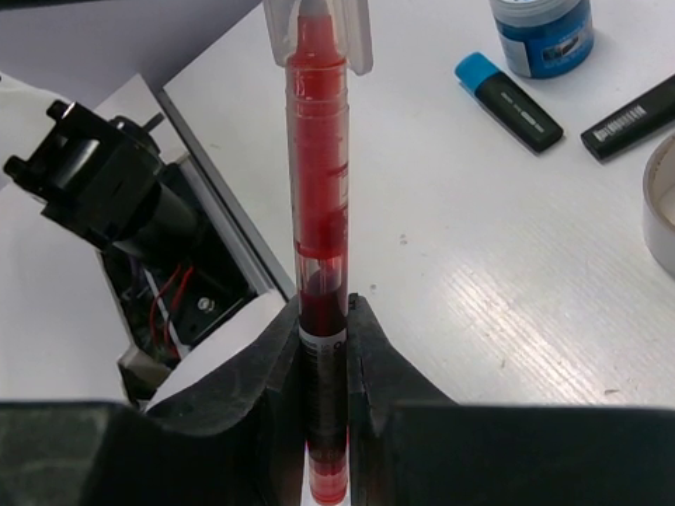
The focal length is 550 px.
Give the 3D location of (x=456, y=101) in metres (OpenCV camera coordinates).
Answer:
(0.094, -0.119, 0.427)

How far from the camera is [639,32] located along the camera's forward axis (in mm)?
381

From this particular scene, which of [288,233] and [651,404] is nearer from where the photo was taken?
[651,404]

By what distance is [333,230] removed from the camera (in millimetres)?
94

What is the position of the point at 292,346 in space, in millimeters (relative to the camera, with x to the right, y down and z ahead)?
(-8, 18, 106)

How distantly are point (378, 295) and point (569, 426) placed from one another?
1.130 feet

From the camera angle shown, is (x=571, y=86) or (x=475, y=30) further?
(x=475, y=30)

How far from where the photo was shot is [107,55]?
63.9cm

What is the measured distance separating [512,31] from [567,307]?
0.194 m

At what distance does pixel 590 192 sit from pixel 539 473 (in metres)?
0.348

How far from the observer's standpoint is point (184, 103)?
23.61 inches

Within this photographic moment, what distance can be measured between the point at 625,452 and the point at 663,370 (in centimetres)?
29.3

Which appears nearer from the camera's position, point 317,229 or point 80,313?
point 317,229

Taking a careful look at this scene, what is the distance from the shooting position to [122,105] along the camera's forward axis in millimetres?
643

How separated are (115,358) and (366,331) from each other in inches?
15.88

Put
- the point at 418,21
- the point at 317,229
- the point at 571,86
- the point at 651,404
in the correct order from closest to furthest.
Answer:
the point at 317,229 → the point at 651,404 → the point at 571,86 → the point at 418,21

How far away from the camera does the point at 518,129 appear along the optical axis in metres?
0.377

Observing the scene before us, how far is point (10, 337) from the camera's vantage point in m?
0.538

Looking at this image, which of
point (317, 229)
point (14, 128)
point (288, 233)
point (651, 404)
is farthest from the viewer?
point (288, 233)

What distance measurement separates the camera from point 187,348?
428 millimetres

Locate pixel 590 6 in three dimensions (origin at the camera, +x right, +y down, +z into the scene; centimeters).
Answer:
(17.6, -17.2, 37.2)

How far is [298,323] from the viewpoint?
11.8 cm
